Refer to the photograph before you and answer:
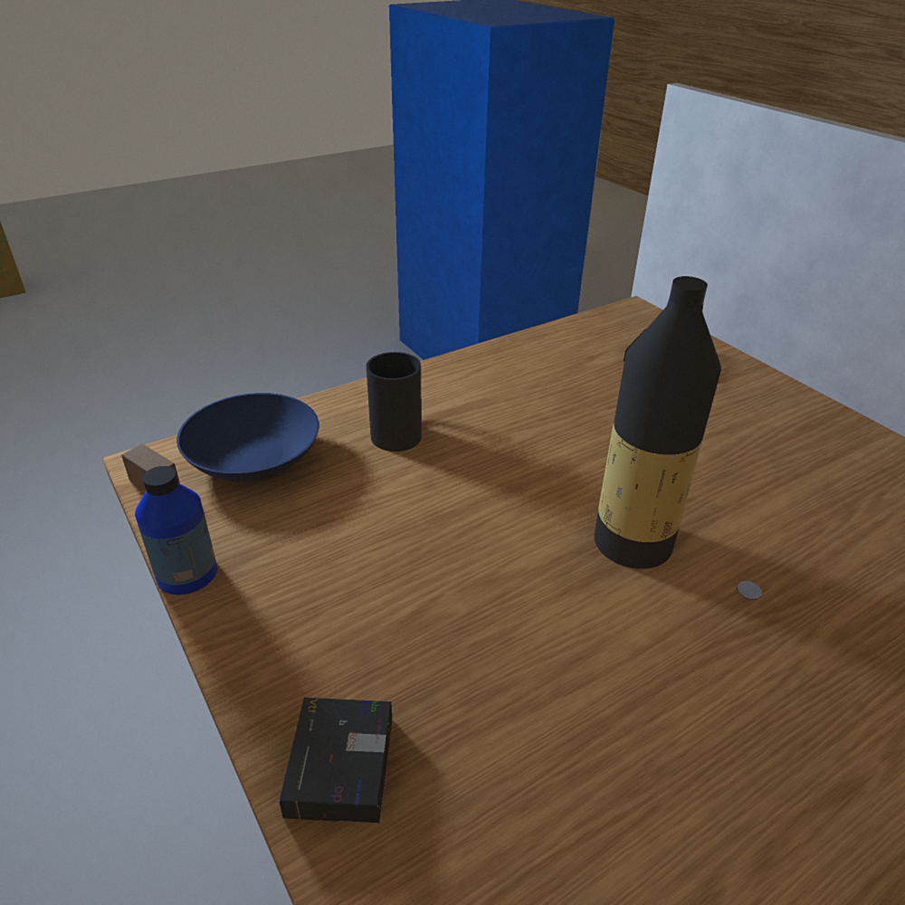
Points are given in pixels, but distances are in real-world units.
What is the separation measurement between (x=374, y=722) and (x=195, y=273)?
3.449 metres

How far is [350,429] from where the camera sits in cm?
100.5

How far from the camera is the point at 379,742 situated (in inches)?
23.83

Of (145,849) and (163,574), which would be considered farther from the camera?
(145,849)

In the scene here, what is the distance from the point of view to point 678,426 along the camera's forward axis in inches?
27.19

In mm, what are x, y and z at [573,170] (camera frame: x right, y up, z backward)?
(396, 924, -2431)

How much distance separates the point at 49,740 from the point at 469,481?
4.315 feet

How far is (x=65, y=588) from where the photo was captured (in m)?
2.004

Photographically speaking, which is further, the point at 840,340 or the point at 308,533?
the point at 840,340

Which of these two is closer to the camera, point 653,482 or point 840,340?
point 653,482

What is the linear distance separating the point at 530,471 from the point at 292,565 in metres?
0.318

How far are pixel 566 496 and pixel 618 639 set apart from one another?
8.54 inches

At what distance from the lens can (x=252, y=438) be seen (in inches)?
38.49

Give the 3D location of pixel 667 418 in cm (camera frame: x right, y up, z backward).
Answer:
(19.9, 3.1, -68.6)

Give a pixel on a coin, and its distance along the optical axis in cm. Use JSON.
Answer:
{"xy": [749, 590], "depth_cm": 77.8}

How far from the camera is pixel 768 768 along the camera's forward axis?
0.621 meters

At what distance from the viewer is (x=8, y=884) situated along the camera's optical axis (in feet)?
4.618

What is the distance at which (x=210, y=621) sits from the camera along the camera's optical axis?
0.738 metres

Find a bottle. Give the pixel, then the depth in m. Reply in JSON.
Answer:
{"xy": [658, 431], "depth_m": 0.696}
